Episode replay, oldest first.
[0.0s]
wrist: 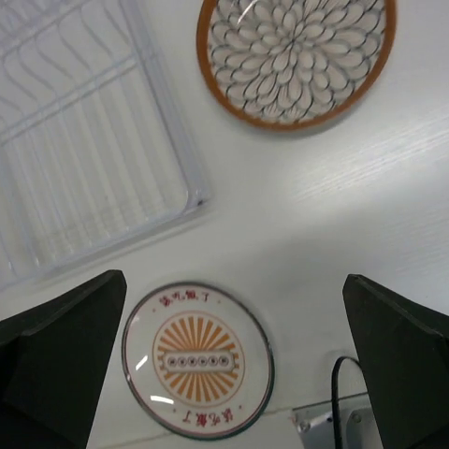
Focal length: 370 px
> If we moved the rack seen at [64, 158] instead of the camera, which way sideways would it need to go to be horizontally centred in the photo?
right
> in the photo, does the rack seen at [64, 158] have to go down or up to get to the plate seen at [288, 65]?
up
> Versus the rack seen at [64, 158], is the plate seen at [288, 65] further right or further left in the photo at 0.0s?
right
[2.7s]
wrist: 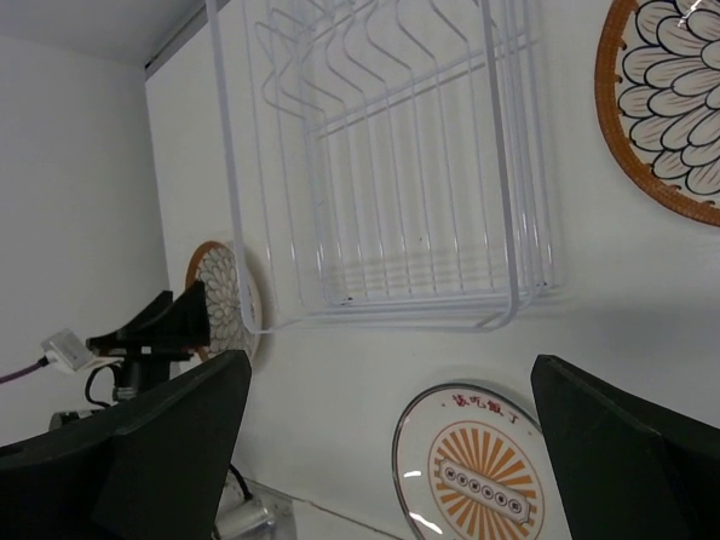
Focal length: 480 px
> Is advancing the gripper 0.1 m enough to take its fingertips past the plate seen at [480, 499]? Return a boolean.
true
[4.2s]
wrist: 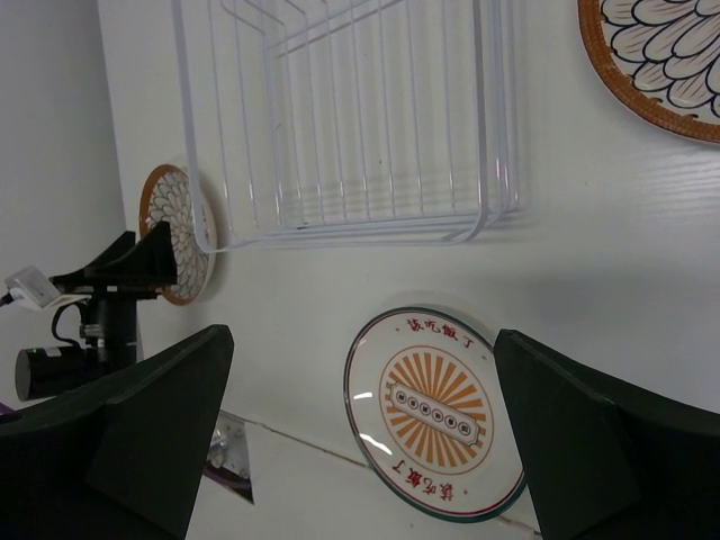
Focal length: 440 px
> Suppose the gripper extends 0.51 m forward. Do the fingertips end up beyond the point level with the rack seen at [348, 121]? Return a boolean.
true
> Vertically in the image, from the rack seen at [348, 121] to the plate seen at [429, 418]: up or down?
down
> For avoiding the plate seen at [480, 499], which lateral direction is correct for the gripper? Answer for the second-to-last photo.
left
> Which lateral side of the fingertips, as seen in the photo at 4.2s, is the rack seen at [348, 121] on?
left
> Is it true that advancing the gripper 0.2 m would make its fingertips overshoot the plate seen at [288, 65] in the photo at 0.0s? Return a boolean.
false
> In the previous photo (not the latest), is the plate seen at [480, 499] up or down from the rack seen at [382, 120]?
down
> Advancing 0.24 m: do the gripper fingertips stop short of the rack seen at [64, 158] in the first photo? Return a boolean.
true
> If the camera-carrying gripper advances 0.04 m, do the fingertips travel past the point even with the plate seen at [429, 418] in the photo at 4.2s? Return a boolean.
false
